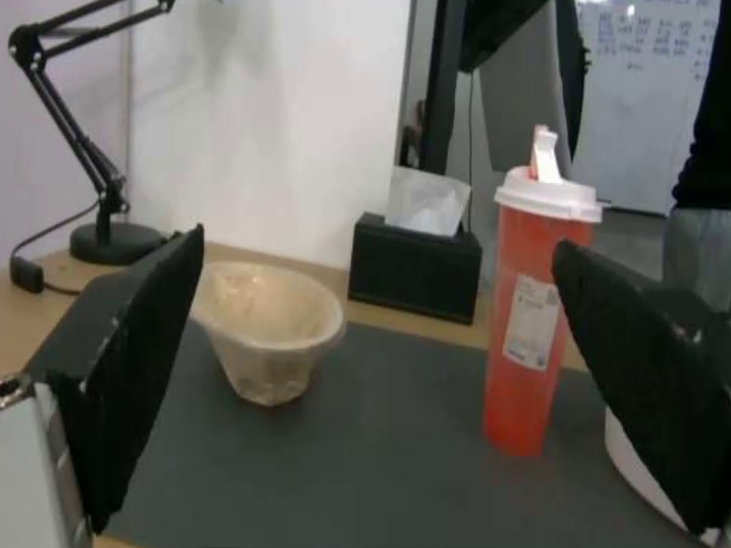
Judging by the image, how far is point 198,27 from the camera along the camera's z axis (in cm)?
84.1

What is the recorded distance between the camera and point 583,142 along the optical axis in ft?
8.595

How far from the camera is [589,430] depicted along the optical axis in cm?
47.8

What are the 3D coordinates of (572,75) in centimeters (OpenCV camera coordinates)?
(80.6, -58.4, 179.2)

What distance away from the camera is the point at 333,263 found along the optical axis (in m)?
0.884

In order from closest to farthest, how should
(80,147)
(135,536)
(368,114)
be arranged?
(135,536)
(80,147)
(368,114)

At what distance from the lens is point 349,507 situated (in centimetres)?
32.5

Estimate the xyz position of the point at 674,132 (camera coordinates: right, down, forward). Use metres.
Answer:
(1.697, -0.588, 2.555)

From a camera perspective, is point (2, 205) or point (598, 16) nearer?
point (2, 205)

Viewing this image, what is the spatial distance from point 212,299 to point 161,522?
0.226 meters

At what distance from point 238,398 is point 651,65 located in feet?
9.330

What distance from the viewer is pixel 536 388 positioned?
0.408 meters

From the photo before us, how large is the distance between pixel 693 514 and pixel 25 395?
118 millimetres

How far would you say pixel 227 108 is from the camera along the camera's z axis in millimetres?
860

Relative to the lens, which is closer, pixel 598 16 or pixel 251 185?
pixel 251 185

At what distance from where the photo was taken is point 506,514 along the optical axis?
0.347m

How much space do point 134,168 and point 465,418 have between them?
0.766 m
